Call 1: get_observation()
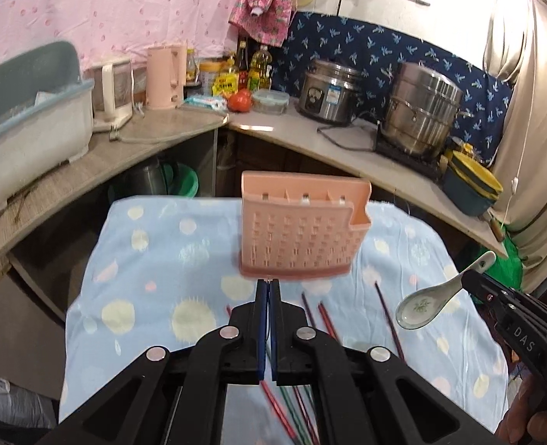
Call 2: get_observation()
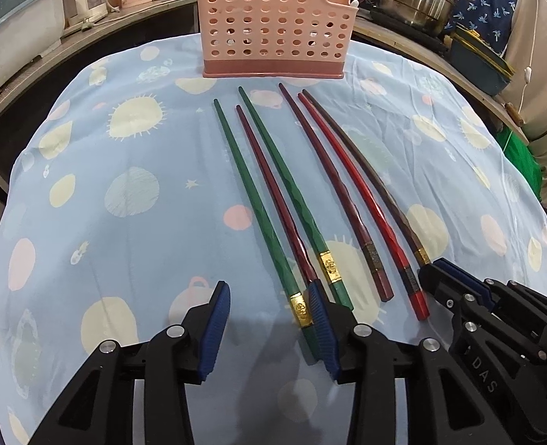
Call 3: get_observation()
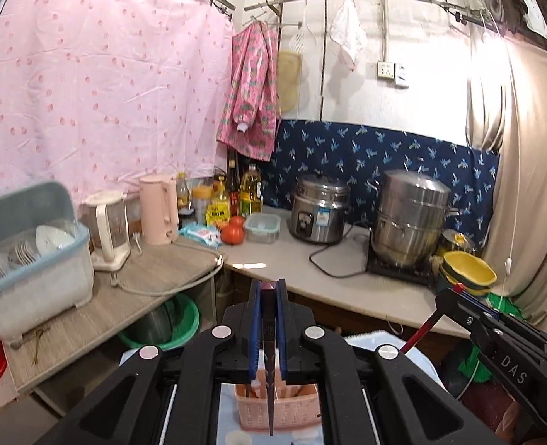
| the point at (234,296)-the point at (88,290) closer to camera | point at (88,290) |
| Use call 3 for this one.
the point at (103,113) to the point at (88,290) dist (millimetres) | 563 |
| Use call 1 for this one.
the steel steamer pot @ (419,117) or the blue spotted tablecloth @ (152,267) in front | blue spotted tablecloth |
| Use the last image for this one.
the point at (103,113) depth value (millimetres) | 578 |
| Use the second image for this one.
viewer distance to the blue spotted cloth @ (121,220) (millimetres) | 143 |
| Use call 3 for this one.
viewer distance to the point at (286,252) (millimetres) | 924 |
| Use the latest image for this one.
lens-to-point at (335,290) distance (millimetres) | 716 |
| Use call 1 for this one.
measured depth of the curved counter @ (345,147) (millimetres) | 757 |
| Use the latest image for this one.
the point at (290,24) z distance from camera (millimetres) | 1044 |
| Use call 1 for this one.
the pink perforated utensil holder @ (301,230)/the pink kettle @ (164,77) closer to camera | pink perforated utensil holder |
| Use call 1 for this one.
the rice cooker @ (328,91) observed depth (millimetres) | 808 |
